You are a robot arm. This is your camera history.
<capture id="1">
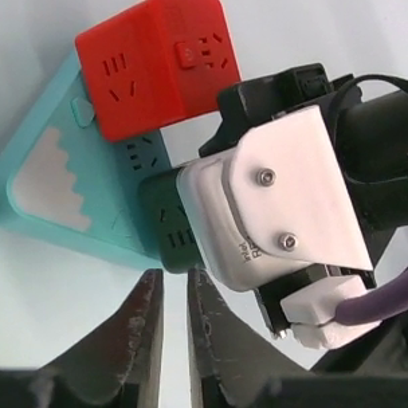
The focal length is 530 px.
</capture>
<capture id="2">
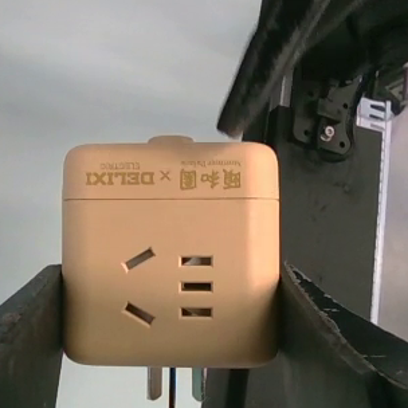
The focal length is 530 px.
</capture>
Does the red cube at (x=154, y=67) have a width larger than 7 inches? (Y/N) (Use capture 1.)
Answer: N
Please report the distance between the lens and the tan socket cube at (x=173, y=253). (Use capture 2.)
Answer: Approximately 5.2 inches.
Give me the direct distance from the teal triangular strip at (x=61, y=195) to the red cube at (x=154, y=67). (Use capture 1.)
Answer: approx 3.2 inches
